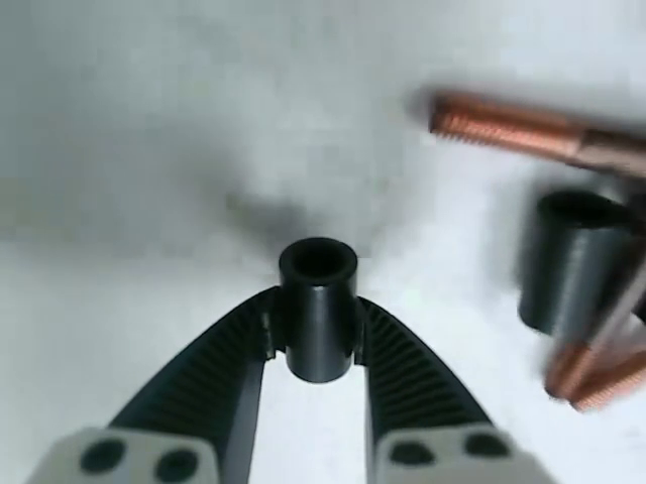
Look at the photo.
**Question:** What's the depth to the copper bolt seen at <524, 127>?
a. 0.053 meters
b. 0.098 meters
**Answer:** b

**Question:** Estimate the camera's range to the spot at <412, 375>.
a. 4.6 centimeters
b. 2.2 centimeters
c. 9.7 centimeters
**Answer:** c

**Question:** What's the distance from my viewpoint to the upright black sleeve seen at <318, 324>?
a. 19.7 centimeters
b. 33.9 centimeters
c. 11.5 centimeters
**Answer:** c

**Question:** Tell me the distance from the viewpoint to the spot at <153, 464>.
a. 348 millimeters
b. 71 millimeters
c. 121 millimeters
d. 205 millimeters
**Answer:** b

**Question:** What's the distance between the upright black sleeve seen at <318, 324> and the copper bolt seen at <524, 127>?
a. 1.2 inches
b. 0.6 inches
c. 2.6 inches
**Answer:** c

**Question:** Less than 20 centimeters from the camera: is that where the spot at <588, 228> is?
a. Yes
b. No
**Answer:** a

